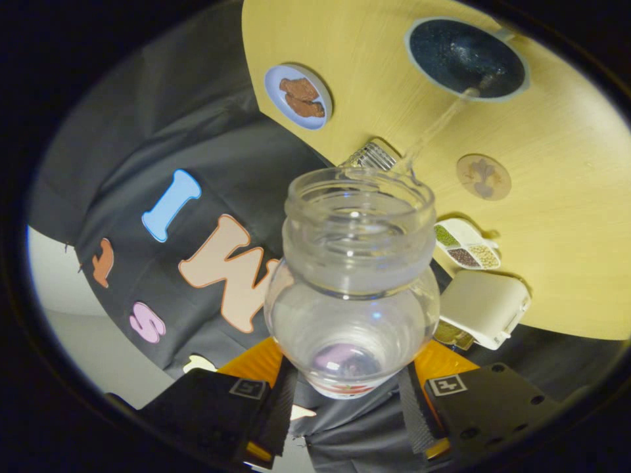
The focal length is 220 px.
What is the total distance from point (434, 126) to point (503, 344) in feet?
2.92

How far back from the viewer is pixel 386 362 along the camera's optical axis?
71 millimetres

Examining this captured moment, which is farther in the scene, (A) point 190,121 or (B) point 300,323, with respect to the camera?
(A) point 190,121

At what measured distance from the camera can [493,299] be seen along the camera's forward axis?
0.28 m

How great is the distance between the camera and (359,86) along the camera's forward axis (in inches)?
9.91

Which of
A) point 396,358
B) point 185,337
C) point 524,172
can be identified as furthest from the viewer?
point 185,337

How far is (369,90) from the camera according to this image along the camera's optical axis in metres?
0.25

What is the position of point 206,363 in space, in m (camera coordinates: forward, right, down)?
(0.639, -0.475, 0.569)

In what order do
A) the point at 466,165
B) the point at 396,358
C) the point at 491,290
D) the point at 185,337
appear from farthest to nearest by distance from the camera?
the point at 185,337 → the point at 491,290 → the point at 466,165 → the point at 396,358

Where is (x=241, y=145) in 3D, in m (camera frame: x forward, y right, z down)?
(0.669, -0.273, -0.365)

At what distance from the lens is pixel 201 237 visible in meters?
0.67

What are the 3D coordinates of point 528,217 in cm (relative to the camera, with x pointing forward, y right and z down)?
(19.6, 30.3, -3.8)

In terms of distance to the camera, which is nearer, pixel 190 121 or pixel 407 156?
pixel 407 156

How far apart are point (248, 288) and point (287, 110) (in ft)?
1.95

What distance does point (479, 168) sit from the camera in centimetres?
22.0

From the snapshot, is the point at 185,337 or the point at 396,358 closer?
the point at 396,358

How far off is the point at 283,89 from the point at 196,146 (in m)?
0.52

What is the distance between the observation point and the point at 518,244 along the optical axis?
9.72 inches

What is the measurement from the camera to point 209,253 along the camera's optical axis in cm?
66.6

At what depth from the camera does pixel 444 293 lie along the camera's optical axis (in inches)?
16.65

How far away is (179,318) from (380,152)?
2.907 feet

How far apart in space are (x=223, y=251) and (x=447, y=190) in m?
0.65

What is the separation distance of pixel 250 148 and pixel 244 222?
29.7 cm
